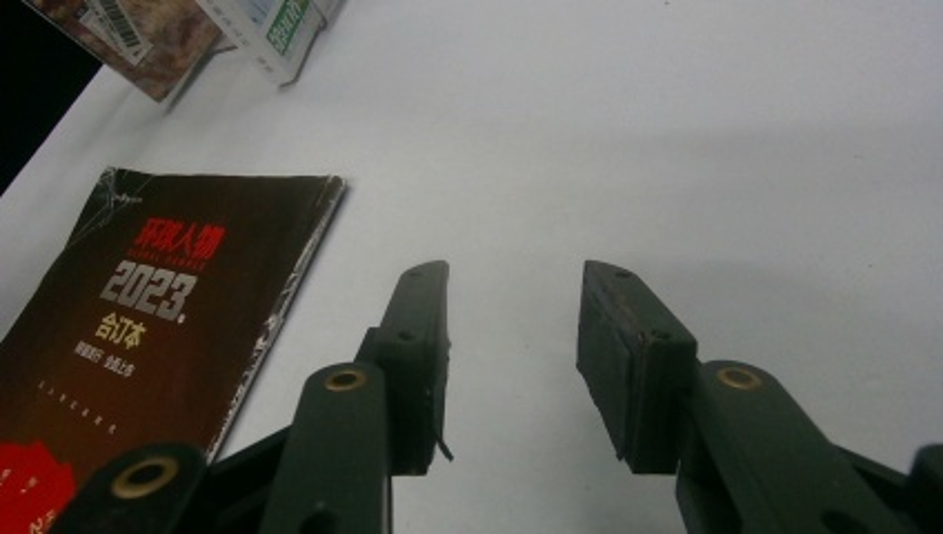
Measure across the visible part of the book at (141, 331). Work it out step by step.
True size: about 15.1 cm
Opposite edges: (71, 471), (221, 176)
Size in pixels = sqrt((221 - 71)^2 + (471 - 176)^2) = 331 px
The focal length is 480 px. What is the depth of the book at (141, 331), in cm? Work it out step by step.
Depth = focal length * true size / size in pixels = 480 * 15.1 / 331 = 21.9 cm
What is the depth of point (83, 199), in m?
0.342
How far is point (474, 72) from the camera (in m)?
0.215
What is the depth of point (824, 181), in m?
0.131
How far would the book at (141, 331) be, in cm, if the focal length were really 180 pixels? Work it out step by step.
Depth = focal length * true size / size in pixels = 180 * 15.1 / 331 = 8.2 cm
